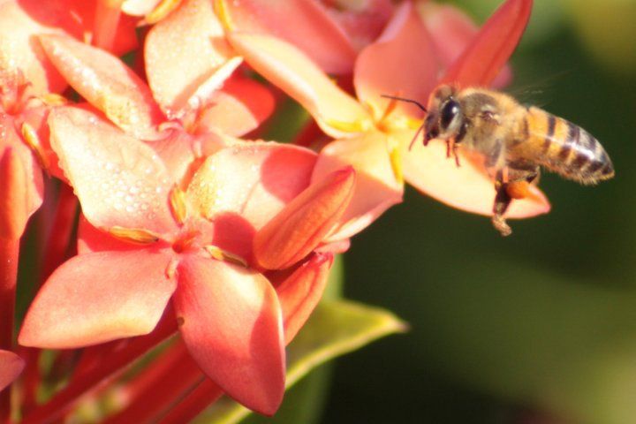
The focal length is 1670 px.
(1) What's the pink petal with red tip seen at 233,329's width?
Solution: Approximately 0.6 cm
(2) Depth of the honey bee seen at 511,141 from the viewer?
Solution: Approximately 11.4 cm
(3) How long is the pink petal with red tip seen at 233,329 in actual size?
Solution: Approximately 1.0 cm
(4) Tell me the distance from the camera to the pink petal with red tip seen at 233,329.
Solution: Approximately 9.5 cm
